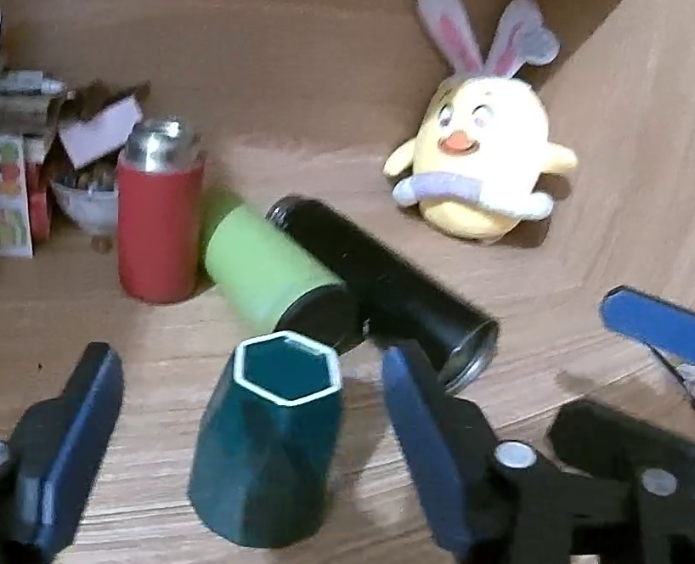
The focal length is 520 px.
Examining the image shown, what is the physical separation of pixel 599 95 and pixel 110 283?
1.676ft

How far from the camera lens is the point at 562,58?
52.1 cm

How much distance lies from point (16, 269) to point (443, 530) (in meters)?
0.399

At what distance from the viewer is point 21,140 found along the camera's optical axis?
0.322 m

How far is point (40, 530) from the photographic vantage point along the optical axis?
6.2cm

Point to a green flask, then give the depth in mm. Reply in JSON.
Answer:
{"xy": [270, 267], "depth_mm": 336}

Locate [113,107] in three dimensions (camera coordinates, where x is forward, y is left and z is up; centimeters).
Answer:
(38.8, 19.4, 14.6)

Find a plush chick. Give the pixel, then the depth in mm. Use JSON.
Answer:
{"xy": [479, 155], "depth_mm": 504}

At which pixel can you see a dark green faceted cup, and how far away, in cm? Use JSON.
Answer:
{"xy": [266, 461], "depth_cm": 20.2}

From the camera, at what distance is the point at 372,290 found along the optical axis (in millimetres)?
354

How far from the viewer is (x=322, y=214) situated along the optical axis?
0.413 m

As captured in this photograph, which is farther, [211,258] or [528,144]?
[528,144]

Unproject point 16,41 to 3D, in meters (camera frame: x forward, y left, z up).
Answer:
(0.371, 0.300, 0.220)

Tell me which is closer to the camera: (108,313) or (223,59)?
(108,313)

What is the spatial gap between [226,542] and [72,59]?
17.00 inches

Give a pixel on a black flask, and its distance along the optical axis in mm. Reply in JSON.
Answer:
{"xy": [389, 281], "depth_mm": 354}

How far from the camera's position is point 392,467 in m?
0.291

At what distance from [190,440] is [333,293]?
12.4cm

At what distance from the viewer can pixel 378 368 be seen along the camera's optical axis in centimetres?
36.6

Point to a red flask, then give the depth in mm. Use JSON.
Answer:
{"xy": [161, 223], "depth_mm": 334}

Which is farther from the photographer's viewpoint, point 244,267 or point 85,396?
point 244,267

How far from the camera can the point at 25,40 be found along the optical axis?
0.375m
